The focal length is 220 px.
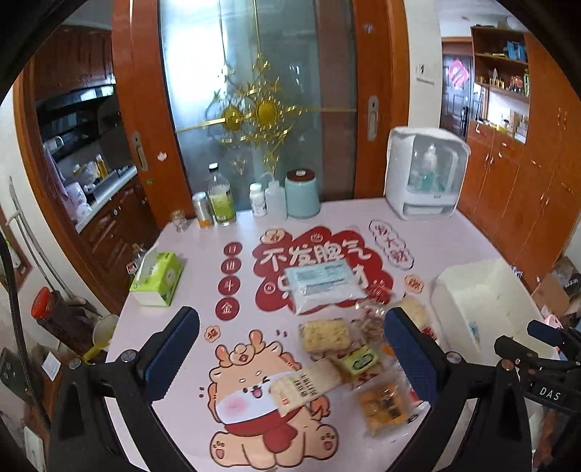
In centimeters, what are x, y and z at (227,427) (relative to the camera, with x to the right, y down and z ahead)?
(-10.0, 29.7, 26.6)

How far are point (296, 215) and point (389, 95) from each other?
1.712 ft

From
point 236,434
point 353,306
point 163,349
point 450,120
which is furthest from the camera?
point 450,120

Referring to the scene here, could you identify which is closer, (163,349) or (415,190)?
(163,349)

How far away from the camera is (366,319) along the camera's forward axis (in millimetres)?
384

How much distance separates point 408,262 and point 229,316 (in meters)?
0.457

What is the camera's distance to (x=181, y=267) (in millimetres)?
551

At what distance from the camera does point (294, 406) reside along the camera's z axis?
0.288m

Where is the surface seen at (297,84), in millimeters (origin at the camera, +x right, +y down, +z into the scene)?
(25, -497, 554)

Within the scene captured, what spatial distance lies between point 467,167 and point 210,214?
2.337 m

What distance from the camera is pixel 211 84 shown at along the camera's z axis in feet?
1.695

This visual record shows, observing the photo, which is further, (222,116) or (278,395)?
(222,116)

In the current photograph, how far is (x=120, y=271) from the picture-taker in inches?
48.12

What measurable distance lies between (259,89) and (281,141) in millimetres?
190

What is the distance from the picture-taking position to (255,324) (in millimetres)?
429

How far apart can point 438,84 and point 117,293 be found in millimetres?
1998

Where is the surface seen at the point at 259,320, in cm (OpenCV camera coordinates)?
(-5.9, 15.0, 43.6)

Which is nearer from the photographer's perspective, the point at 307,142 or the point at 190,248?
the point at 190,248

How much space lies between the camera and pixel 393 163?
62.6 centimetres

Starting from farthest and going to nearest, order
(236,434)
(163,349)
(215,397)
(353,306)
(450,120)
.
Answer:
1. (450,120)
2. (353,306)
3. (215,397)
4. (236,434)
5. (163,349)

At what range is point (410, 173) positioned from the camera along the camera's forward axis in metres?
0.567

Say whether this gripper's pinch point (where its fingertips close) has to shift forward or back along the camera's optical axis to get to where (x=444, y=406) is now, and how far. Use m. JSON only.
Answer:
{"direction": "back", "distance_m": 0.088}

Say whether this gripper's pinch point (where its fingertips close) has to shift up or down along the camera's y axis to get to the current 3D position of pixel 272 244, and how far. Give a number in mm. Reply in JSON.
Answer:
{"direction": "up", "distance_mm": 38}

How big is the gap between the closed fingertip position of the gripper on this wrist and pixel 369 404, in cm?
26.6

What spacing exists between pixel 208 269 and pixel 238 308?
0.160 metres

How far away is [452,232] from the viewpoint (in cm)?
60.3

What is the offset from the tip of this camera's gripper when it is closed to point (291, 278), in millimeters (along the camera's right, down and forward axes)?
(6, 37, 364)
